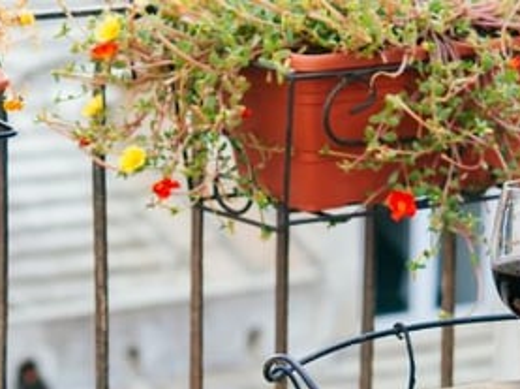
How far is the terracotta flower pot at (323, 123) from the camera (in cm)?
363.2
